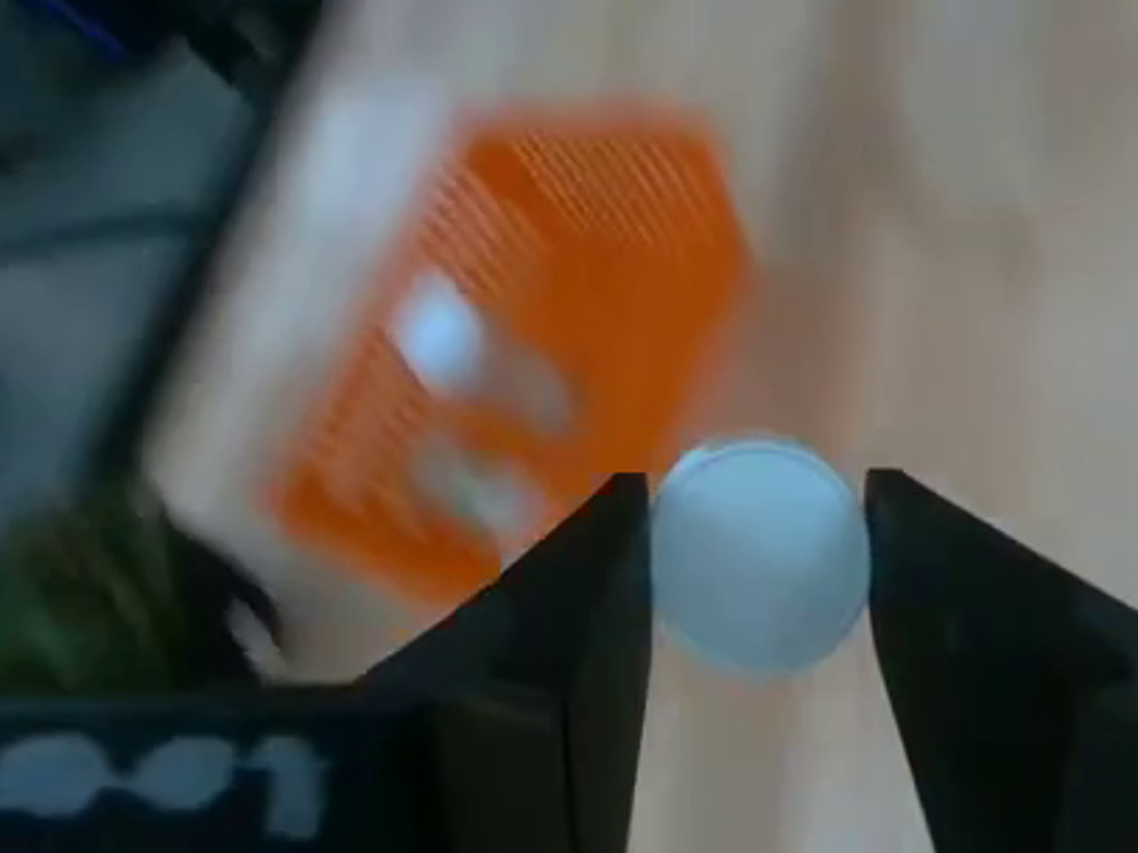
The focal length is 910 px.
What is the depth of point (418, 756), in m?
0.037
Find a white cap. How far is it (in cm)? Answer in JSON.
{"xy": [764, 546], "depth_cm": 9.5}
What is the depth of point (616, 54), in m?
0.379
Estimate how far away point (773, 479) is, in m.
0.096
